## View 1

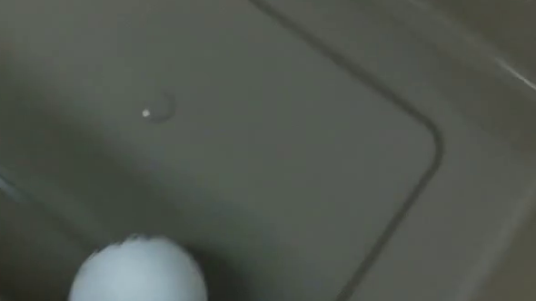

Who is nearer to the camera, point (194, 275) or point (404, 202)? point (194, 275)
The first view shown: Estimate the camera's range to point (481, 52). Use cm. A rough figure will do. 29 cm
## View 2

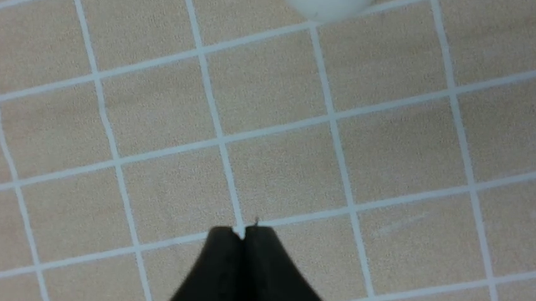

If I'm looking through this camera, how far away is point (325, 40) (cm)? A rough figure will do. 23 cm
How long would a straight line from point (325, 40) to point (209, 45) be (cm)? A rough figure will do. 5 cm
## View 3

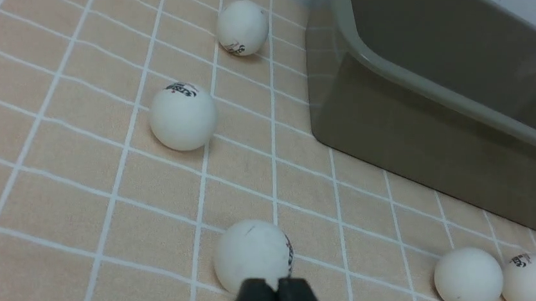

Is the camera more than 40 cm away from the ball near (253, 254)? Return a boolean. false
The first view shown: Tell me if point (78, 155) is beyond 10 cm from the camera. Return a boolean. true
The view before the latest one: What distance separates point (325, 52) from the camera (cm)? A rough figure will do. 23 cm
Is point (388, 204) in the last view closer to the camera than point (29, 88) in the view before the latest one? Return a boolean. false
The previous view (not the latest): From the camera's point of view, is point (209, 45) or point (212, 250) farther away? point (209, 45)
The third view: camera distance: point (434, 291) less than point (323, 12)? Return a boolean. true
